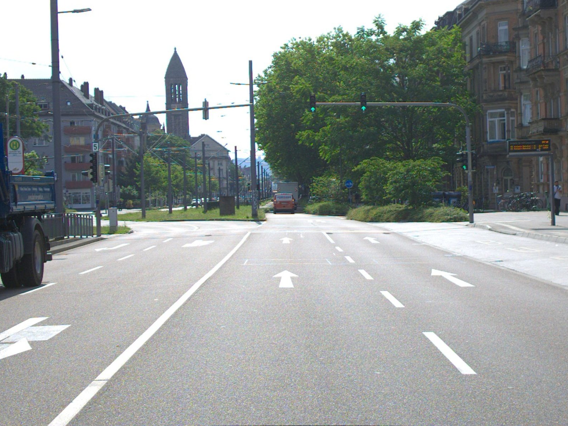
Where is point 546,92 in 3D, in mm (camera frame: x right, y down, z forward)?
(16433, -7473, 75770)

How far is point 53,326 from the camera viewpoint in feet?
48.2

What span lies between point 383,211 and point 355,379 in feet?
196

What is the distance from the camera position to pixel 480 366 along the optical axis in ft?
35.2

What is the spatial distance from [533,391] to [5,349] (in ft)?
19.2

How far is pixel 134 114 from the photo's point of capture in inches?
2184

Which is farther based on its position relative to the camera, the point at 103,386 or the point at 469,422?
the point at 103,386

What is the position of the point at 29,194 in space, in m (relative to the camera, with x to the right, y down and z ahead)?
(-4.65, -0.34, 22.27)

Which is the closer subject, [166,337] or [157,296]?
[166,337]

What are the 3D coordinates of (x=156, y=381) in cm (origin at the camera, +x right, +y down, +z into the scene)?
(-105, 137, 998)

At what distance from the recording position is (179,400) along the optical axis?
357 inches

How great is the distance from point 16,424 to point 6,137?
11903mm

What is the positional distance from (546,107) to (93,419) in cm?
7047

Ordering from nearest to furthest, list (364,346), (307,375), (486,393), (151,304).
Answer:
(486,393) → (307,375) → (364,346) → (151,304)

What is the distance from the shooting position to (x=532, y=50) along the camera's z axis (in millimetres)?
79615

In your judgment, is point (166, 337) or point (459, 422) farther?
point (166, 337)

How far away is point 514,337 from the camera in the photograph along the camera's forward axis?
1285 centimetres

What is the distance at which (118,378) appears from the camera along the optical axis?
10209mm

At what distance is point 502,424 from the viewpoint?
8116 mm

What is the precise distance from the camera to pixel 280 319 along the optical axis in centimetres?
1481

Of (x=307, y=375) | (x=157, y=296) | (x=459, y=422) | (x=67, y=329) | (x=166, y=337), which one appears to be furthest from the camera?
(x=157, y=296)

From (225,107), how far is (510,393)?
1829 inches

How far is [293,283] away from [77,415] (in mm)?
12769
